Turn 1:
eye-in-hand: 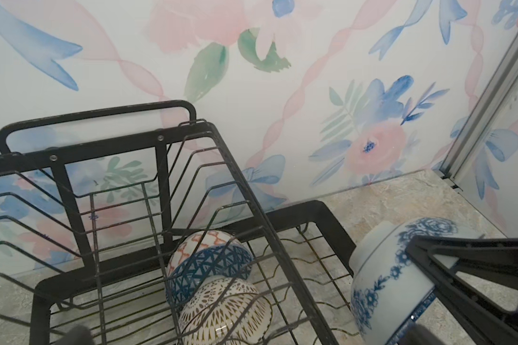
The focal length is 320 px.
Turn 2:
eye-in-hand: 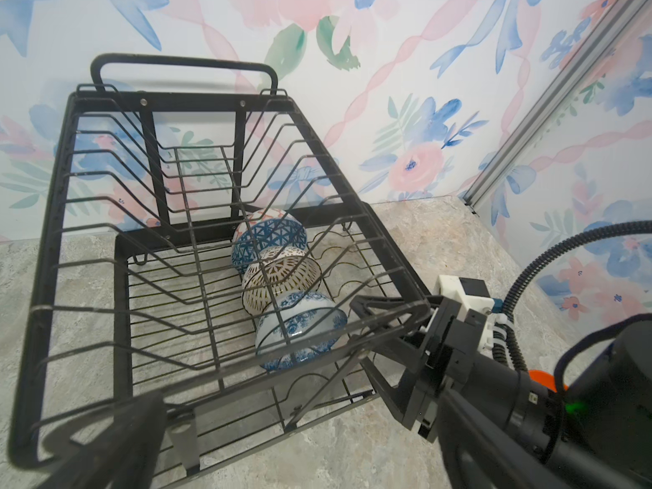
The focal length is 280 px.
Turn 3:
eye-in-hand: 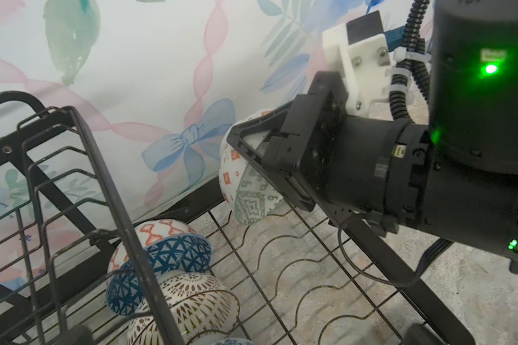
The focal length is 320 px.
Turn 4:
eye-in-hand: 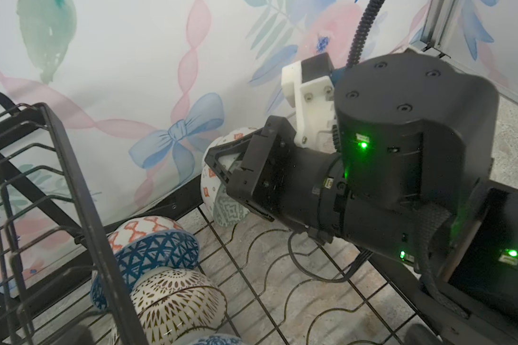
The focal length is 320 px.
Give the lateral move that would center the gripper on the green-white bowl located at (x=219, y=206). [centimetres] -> 2.8 left
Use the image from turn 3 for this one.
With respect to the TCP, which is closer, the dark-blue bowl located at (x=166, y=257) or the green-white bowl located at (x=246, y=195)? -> green-white bowl
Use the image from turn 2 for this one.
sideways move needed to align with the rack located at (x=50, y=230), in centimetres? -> 14.2 left
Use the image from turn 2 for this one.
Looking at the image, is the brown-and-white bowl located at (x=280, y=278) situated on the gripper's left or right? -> left
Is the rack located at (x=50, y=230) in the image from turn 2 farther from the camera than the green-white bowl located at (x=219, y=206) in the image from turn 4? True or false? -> False
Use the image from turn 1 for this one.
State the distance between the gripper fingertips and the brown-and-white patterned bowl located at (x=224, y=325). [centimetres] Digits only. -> 27.4
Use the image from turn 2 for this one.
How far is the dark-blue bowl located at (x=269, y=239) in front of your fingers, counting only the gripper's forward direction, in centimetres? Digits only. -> 28.2
